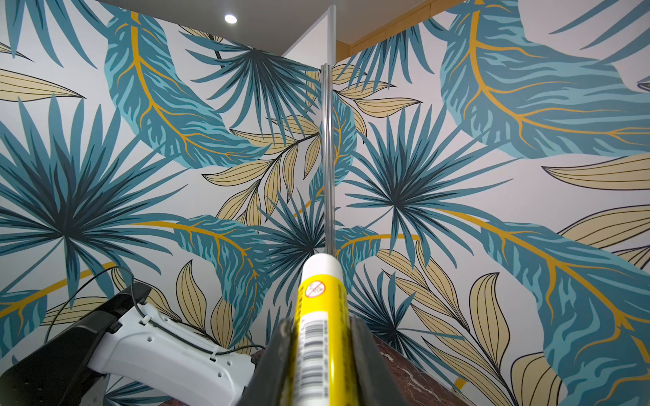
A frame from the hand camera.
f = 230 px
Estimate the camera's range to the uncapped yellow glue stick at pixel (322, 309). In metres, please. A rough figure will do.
0.09 metres
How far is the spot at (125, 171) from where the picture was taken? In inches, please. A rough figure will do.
22 inches
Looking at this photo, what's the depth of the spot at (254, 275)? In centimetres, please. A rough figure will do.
80 centimetres
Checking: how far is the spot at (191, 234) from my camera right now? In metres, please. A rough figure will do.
0.67 metres
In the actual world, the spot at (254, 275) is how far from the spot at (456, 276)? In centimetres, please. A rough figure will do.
63 centimetres
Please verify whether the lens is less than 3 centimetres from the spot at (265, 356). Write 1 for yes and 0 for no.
0
